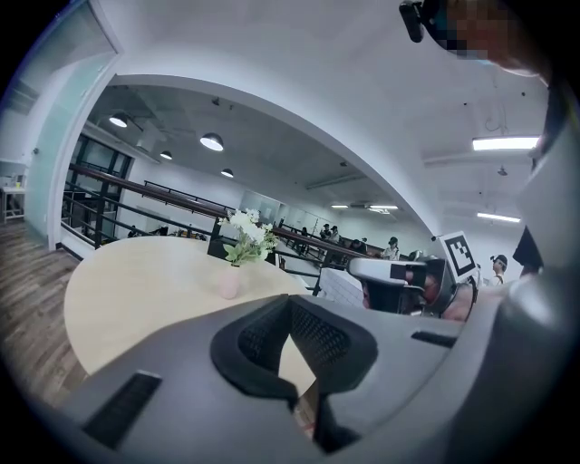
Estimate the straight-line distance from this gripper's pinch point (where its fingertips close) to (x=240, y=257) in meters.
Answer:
0.371

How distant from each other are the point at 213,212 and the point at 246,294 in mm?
880

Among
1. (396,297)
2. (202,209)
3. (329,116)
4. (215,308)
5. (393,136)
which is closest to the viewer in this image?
(396,297)

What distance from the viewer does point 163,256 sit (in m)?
0.483

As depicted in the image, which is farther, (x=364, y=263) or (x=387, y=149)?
(x=387, y=149)

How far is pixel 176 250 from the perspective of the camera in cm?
59.4

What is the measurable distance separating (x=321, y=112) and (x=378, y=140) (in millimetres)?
1118

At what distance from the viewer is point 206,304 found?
1.176 feet

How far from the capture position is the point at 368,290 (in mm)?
184

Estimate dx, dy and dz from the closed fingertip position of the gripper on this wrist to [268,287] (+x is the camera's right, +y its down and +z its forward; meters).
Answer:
(-0.110, 0.218, 0.511)

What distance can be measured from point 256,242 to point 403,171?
3.038m

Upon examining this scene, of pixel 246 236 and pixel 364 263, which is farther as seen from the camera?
pixel 246 236

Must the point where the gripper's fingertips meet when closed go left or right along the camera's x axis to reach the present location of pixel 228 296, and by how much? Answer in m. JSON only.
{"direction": "left", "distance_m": 0.221}

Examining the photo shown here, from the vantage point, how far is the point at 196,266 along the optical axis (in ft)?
1.769

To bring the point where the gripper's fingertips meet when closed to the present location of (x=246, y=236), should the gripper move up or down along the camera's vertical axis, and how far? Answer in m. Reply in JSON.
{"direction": "up", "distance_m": 0.037}

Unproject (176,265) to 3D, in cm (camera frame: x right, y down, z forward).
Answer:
(-49.0, 14.7, 48.0)

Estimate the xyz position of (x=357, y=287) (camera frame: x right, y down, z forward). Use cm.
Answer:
(55.2, 46.6, 100.8)

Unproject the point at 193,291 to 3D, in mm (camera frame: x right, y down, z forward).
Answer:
(-328, 206, 386)

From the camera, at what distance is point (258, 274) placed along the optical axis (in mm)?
729

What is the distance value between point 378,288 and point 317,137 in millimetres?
1743

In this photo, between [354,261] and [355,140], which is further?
[355,140]

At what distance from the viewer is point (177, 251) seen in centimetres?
58.8

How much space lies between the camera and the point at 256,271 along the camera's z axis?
0.756m

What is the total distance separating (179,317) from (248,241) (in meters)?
0.302

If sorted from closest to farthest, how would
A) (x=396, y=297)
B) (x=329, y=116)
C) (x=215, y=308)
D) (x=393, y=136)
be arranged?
(x=396, y=297)
(x=215, y=308)
(x=329, y=116)
(x=393, y=136)

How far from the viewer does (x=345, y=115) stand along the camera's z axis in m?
1.399

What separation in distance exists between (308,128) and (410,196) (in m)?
2.428
